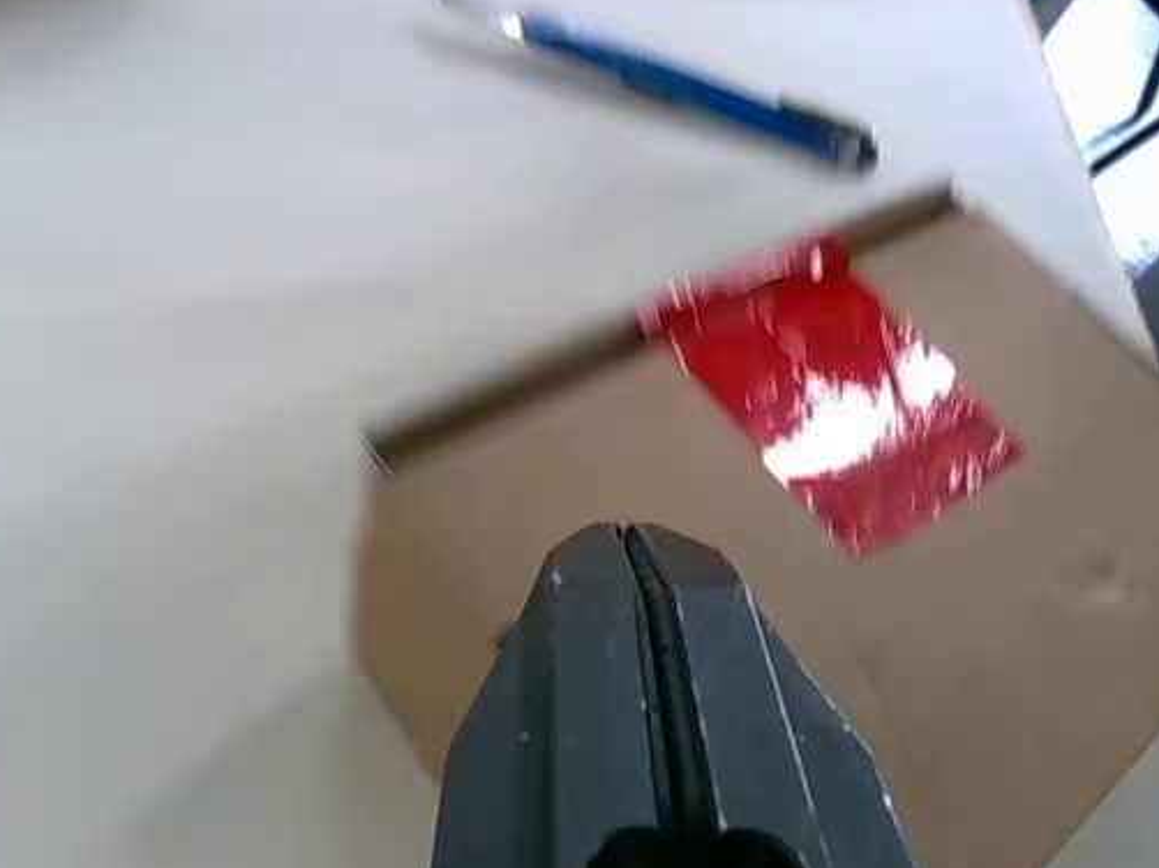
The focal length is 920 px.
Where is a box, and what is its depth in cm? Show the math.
Pixel: (1010, 652)
Endpoints: (546, 358), (1089, 810)
Apparent span = √((1089 - 546)² + (810 - 358)²) = 707 px
Actual span ≈ 9.3 cm
Depth = focal length · actual span / apparent span = 920 · 9.3 / 707 = 12.1 cm
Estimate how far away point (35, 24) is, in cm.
21.9
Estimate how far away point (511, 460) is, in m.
0.12
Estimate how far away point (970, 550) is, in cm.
13.2
